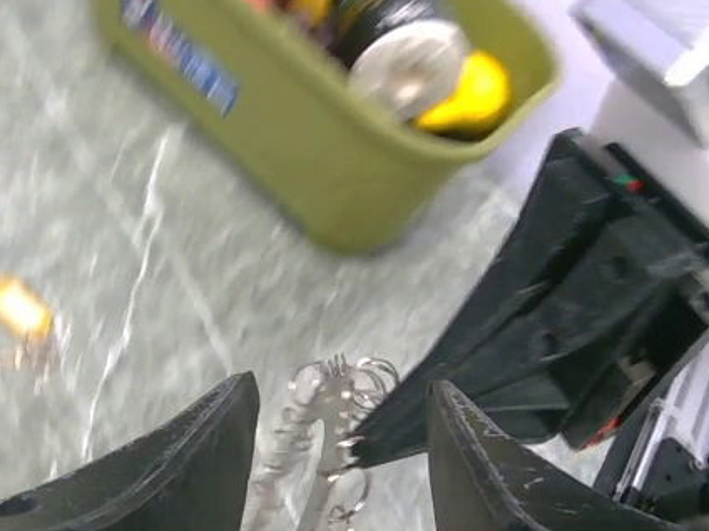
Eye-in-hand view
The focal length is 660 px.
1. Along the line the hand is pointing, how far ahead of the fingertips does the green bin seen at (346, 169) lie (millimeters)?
306
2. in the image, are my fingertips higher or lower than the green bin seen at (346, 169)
lower
